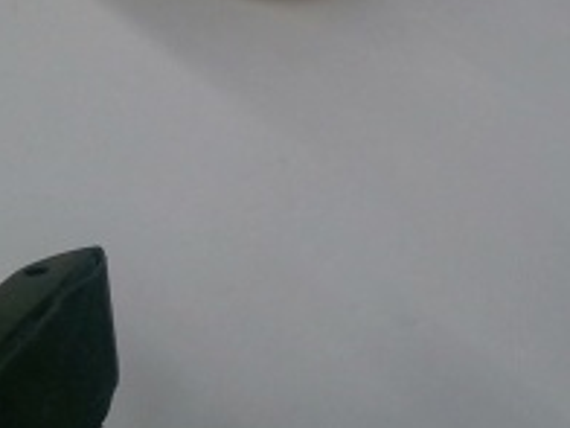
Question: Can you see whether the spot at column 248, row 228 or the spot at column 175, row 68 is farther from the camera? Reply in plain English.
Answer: My answer is the spot at column 175, row 68.

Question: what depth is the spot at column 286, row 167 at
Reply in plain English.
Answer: About 20.0 centimeters from the camera.

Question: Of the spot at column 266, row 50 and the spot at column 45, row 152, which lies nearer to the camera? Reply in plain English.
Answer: It's the spot at column 45, row 152.

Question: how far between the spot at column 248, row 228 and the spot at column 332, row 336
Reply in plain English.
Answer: 3.9 centimeters

